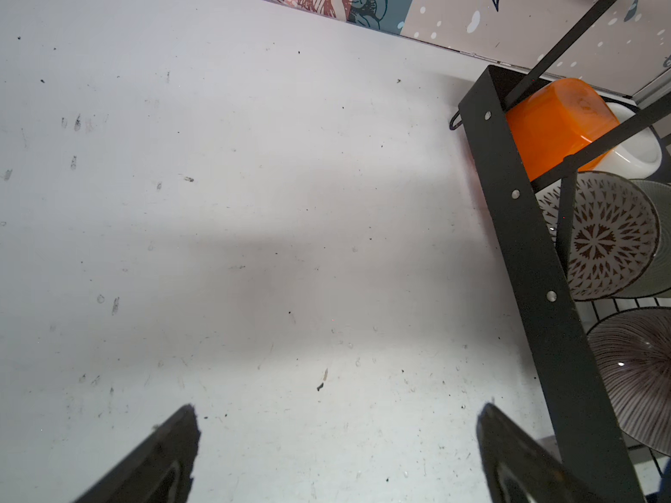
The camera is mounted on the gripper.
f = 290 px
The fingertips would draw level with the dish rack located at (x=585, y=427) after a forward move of 8 centimeters.
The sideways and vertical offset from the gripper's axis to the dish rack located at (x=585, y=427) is 19 centimeters right and 12 centimeters down.
